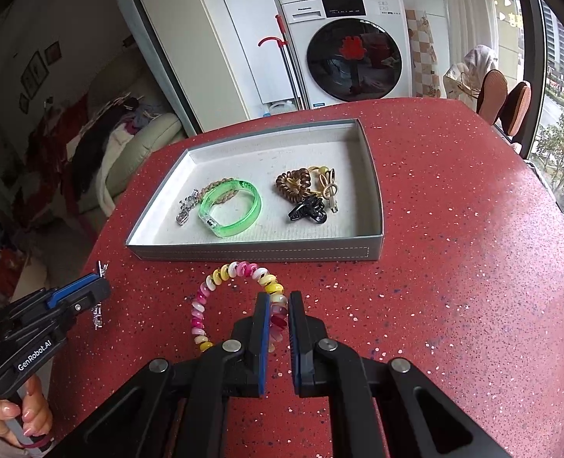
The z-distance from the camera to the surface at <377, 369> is 0.062 m.
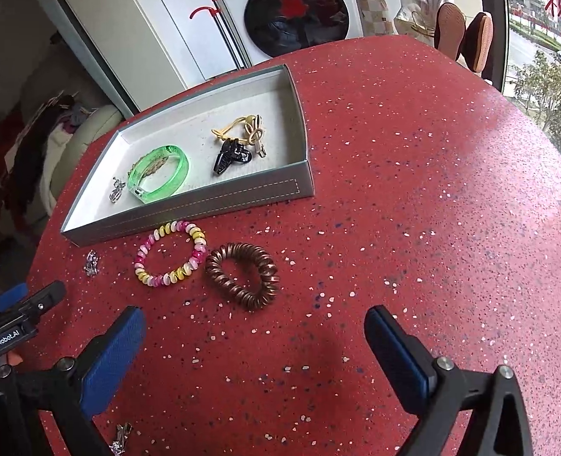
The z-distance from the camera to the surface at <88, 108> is 0.934 m.
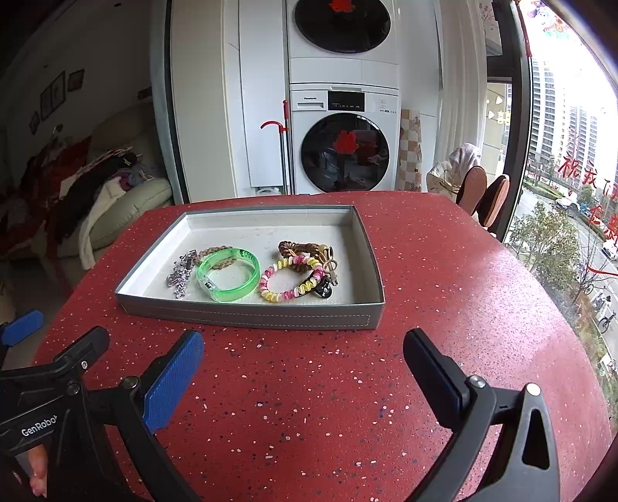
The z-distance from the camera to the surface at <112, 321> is 0.221 m.
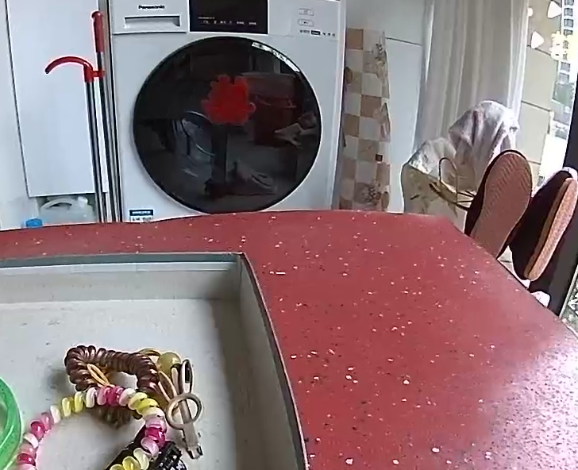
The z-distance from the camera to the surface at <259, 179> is 1.347 m.
